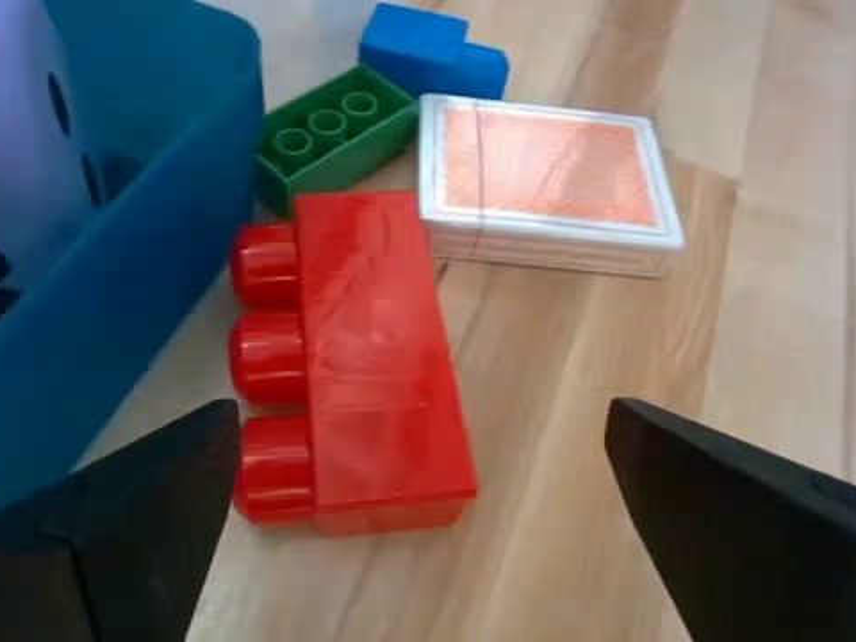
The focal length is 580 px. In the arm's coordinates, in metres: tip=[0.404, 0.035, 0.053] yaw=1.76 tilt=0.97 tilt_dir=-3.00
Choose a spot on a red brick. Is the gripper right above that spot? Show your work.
Red brick: at (348, 411)
Where the gripper would land: (416, 481)
Offset right in the picture ≈ -0.017 m
Offset up in the picture ≈ 0.018 m
Picture right, in the arm's axes = (cos(yaw), sin(yaw)) = (cos(1.76), sin(1.76)) = (-0.188, 0.982)
Picture up, in the arm's axes = (-sin(yaw), cos(yaw)) = (-0.982, -0.188)
Move = offset right * picture right + offset up * picture up = -0.017 * (-0.188, 0.982) + 0.018 * (-0.982, -0.188) = (-0.014, -0.020) m
Goal = tip + move = (0.404, 0.035) + (-0.014, -0.020) = (0.390, 0.015) m
Distance to move = sqrt((-0.014)^2 + (-0.020)^2) = 0.024 m
Lined up (within 0.02 m)? 0.024 >= 0.02, so no
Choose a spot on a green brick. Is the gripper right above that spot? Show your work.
Green brick: at (337, 131)
Where the gripper would land: (416, 481)
Offset right in the picture ≈ -0.024 m
Offset up in the picture ≈ 0.129 m
Picture right, in the arm's axes = (cos(yaw), sin(yaw)) = (cos(1.76), sin(1.76)) = (-0.188, 0.982)
Picture up, in the arm's axes = (-sin(yaw), cos(yaw)) = (-0.982, -0.188)
Move = offset right * picture right + offset up * picture up = -0.024 * (-0.188, 0.982) + 0.129 * (-0.982, -0.188) = (-0.122, -0.048) m
Goal = tip + move = (0.404, 0.035) + (-0.122, -0.048) = (0.282, -0.013) m
Distance to move = sqrt((-0.122)^2 + (-0.048)^2) = 0.131 m
Lined up (within 0.02 m)? 0.131 >= 0.02, so no
